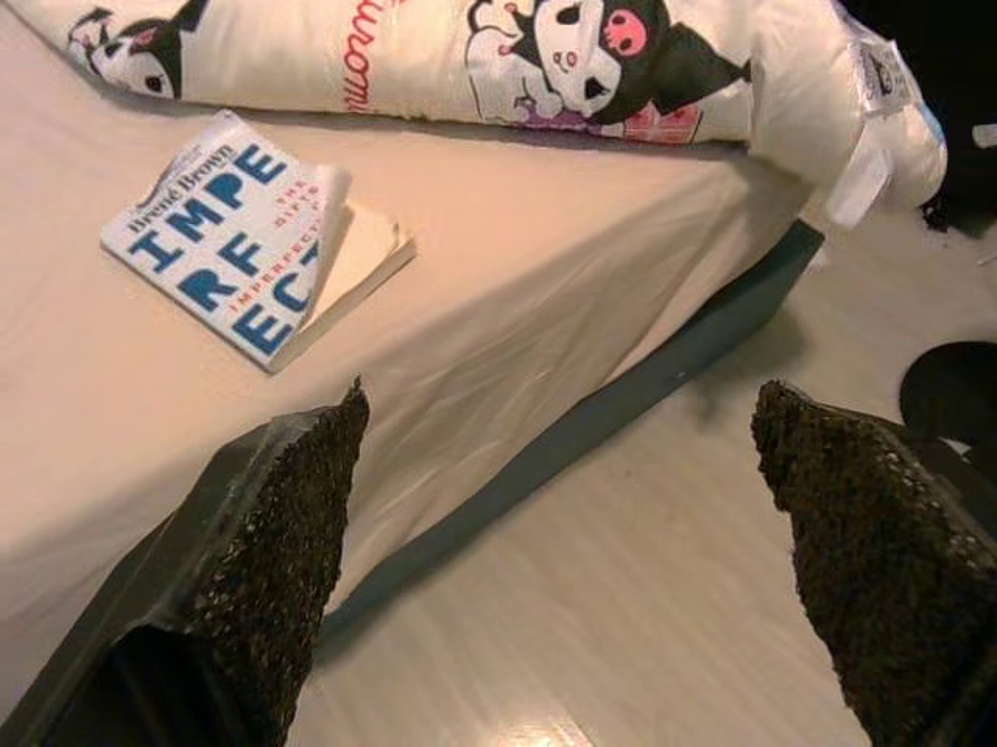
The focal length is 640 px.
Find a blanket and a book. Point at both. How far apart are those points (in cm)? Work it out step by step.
Blanket: pixel (787, 78), depth ≈ 52.2 cm
Book: pixel (251, 234), depth ≈ 48.7 cm
Offset across the image ≈ 44.8 cm
Depth offset = 52.2 - 48.7 = 3.5 cm
Straight-line distance = √(offset across the image² + depth offset²) = √(44.8² + 3.5²) = 44.9 cm
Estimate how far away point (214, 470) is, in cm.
7.6
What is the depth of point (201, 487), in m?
0.073
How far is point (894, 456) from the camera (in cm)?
7.5
